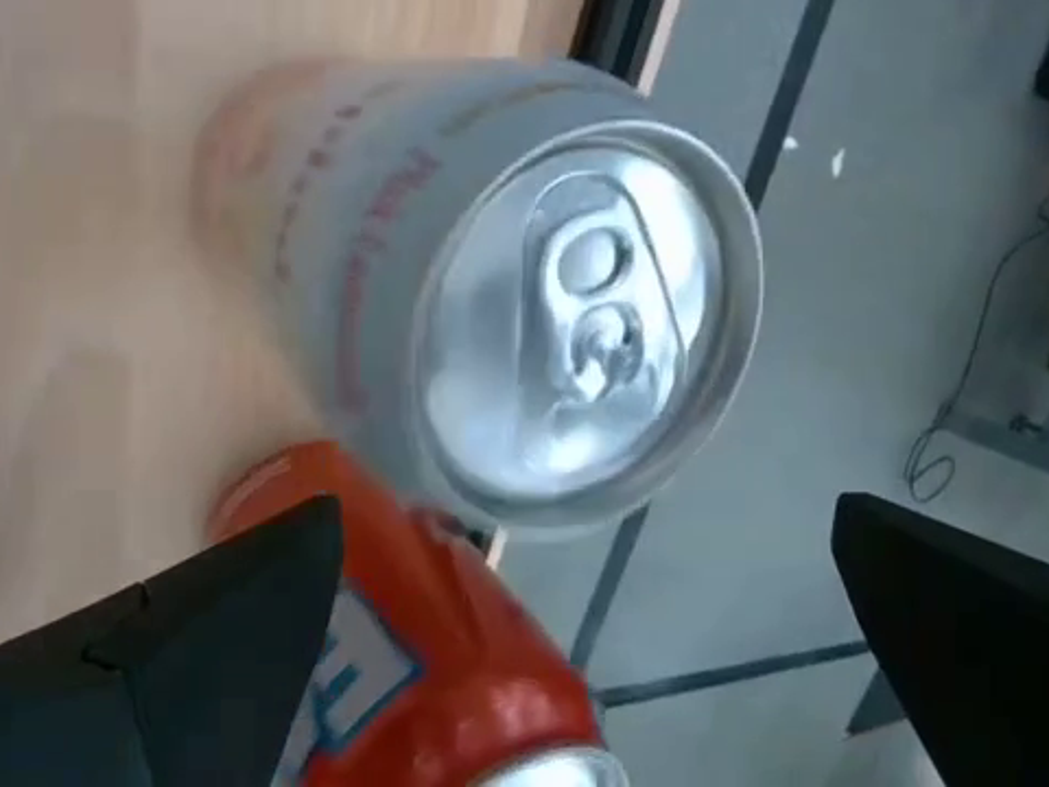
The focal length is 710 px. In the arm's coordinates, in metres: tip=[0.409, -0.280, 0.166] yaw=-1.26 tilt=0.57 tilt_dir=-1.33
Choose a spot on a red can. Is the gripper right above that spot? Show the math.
Red can: at (444, 700)
Spot straight below the gripper: (348, 330)
Offset right in the image ≈ -0.023 m (measured parallel to the ground, though from here the point appears right of the landing spot)
Offset up in the image ≈ -0.033 m
Image right, in the arm's axes = (cos(yaw), sin(yaw)) = (cos(-1.26), sin(-1.26)) = (0.306, -0.952)
Image up, in the arm's axes = (-sin(yaw), cos(yaw)) = (0.952, 0.306)
Move = offset right · image right + offset up · image up = -0.023 · (0.306, -0.952) + (-0.033) · (0.952, 0.306) = (-0.038, 0.012) m
New position = tip + move = (0.409, -0.280) + (-0.038, 0.012) = (0.371, -0.268) m
Length of the move = √((-0.038)² + 0.012²) = 0.040 m
Lined up (within 0.02 m)? 0.040 ≥ 0.02, so no
